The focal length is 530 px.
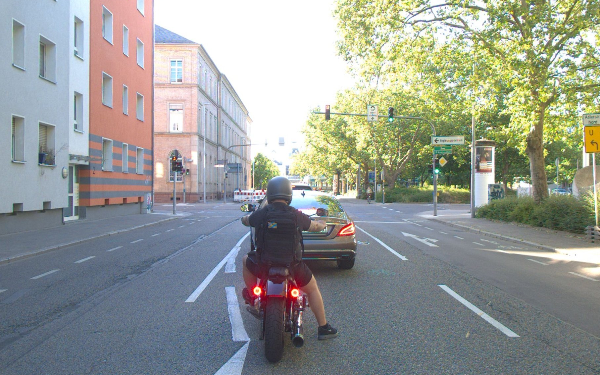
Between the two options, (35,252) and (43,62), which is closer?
(35,252)

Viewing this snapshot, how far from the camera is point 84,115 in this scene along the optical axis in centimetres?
2142

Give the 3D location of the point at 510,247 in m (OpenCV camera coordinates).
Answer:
(5.74, 1.57, 14.53)

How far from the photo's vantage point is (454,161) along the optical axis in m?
60.7

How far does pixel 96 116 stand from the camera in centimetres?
2251

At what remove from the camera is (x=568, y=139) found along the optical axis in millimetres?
26044

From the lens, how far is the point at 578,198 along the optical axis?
17.8 metres

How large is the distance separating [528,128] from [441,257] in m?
13.0

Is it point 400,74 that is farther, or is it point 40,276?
point 400,74

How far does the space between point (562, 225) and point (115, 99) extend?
19.4 m

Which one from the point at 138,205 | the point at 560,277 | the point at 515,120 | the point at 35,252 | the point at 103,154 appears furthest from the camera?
the point at 138,205

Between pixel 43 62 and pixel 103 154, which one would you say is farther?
pixel 103 154

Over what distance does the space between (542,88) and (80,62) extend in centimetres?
1810

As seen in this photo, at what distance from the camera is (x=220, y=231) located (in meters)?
19.2

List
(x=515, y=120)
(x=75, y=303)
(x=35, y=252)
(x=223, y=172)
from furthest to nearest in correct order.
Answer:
(x=223, y=172), (x=515, y=120), (x=35, y=252), (x=75, y=303)

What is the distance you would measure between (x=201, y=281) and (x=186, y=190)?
40.3 m

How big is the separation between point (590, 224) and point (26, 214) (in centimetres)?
1746

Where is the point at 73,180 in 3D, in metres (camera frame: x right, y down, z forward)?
(-8.97, -0.28, 21.27)

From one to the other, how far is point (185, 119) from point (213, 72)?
1042 cm

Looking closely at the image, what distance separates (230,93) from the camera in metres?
69.2

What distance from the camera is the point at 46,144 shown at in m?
18.6

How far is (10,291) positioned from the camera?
8.18 m

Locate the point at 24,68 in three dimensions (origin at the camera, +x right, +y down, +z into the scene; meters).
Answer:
(-8.55, -3.51, 16.68)
